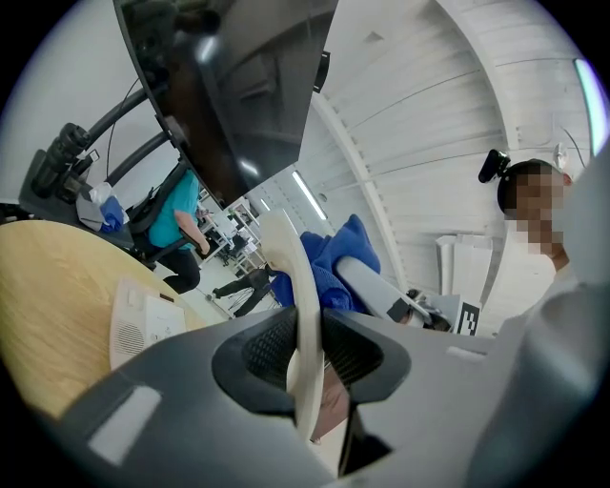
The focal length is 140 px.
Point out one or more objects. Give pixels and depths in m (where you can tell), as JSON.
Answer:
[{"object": "cloth", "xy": [329, 271]}, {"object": "cream telephone handset", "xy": [301, 295], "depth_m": 0.106}]

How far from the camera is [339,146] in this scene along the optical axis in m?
1.792

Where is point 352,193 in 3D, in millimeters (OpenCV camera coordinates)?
(843, -834, 2545)

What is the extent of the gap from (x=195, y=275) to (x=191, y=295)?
3.297 feet

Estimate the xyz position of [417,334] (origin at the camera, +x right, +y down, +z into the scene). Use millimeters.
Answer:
(56, 48, 54)

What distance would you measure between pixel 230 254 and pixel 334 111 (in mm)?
4145

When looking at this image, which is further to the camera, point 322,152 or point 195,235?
point 322,152

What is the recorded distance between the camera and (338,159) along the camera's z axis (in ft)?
7.281

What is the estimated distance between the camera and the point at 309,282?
0.110 metres

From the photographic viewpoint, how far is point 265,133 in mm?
633

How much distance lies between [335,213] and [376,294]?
3312 mm

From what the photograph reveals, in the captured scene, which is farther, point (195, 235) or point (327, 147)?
point (327, 147)

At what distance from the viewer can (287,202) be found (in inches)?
182.56

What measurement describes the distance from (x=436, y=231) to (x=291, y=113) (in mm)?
2320

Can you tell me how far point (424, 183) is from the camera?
1.457 metres

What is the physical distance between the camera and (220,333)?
0.061m

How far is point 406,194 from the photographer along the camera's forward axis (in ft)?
5.748

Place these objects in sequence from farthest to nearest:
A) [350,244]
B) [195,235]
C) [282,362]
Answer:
1. [195,235]
2. [350,244]
3. [282,362]
